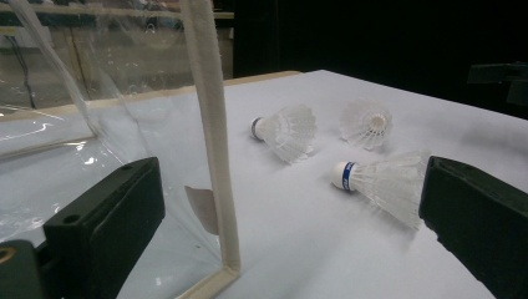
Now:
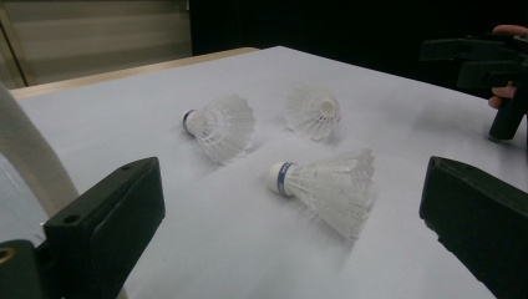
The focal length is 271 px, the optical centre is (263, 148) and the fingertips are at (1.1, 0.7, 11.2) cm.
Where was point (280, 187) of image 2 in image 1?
[345, 183]
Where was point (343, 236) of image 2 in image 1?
[406, 225]
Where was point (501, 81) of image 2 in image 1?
out of view
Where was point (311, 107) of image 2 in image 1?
[362, 121]
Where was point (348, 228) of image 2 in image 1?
[411, 219]
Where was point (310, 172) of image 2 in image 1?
[374, 169]
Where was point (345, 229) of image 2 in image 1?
[408, 220]
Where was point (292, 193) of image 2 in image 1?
[355, 188]
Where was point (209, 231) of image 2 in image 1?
[284, 215]
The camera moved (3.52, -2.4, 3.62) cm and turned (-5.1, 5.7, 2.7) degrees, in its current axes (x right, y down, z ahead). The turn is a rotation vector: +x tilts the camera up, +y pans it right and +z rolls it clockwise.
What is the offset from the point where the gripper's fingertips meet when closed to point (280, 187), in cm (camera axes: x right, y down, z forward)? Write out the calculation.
Match in image 1: (345, 183)
Lens distortion: small
With the camera's turn undone = (345, 183) rotated by (5.1, -5.7, -2.7) degrees = (317, 155)
Shift in x = 317 - 280 = 37 px
Pixels from centre = 317 - 263 = 54 px
Depth = (focal length * move right - pixels from centre * move ahead) / shift = (271 * 3.52 - 54 * 3.62) / 37 = (953.92 - 195.48) / 37 = 758.44 / 37 = 20.5 cm
Right of the camera = (x - centre x) * depth / focal length = (280 - 263) * 20.5 / 271 = 1.3 cm
Down from the camera = (y - centre y) * depth / focal length = (187 - 148) * 20.5 / 271 = 3.0 cm
From the fingertips = (right, down, depth) - fingertips = (1.3, 3.0, 20.5) - (1.1, 0.7, 11.2) = (0.2, 2.3, 9.3) cm
Would closing now pinch that exact spot? no
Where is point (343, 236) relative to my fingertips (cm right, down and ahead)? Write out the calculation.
Match in image 1: (406, 225)
Lens distortion: small
With the camera's turn undone = (406, 225) rotated by (5.1, -5.7, -2.7) degrees = (373, 191)
Shift in y = 191 - 236 = -45 px
Pixels from centre = 191 - 148 = 43 px
Depth = (focal length * move down - pixels from centre * move ahead) / shift = (271 * (-2.4) - 43 * 3.62) / (-45) = (-650.4 - 155.66) / (-45) = -806.06 / (-45) = 17.9 cm
Right of the camera = (x - centre x) * depth / focal length = (343 - 263) * 17.9 / 271 = 5.3 cm
Down from the camera = (y - centre y) * depth / focal length = (236 - 148) * 17.9 / 271 = 5.8 cm
From the fingertips = (right, down, depth) - fingertips = (5.3, 5.8, 17.9) - (1.1, 0.7, 11.2) = (4.2, 5.1, 6.7) cm
Would closing now pinch that exact spot? no
